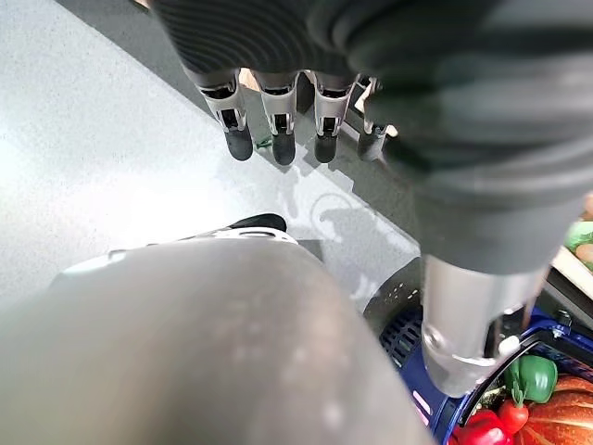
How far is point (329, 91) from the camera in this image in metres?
0.14

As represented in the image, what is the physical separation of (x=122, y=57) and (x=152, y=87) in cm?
8.2

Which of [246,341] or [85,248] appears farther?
[85,248]

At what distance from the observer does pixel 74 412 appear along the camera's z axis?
0.296 feet

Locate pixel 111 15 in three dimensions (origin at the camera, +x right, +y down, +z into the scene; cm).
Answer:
(-39.5, -46.2, 59.6)

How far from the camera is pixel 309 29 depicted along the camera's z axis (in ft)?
0.20

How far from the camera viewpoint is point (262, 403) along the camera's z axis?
0.10 m

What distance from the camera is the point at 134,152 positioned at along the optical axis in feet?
1.99

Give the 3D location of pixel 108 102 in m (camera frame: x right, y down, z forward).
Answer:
(-0.401, -0.282, 0.600)

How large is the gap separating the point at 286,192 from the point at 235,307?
0.54 meters

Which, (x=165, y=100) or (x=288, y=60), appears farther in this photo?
(x=165, y=100)

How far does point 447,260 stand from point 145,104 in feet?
2.35

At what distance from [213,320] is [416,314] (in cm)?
53.0

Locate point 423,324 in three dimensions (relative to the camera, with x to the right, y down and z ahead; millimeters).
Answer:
(32, 23, 77)

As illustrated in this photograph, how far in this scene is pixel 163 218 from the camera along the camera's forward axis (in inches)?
24.34

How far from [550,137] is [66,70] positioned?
0.82 metres

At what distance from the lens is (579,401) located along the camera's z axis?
469 mm

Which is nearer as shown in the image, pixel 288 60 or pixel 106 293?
pixel 288 60

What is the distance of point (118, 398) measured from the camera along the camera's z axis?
0.307 ft

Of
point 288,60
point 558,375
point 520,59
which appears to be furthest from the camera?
point 558,375

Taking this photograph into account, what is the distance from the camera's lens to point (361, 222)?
67.1cm

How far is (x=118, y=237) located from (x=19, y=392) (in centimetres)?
58.8

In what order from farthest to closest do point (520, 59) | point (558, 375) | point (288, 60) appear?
point (558, 375), point (288, 60), point (520, 59)
